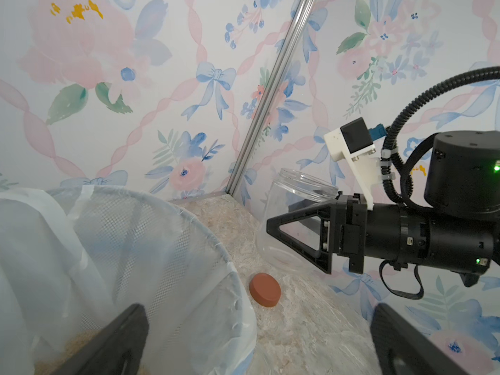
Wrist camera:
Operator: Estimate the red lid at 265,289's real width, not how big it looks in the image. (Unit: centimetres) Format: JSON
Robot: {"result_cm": 8.1}
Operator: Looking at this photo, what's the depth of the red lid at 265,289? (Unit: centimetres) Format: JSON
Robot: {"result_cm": 59.0}
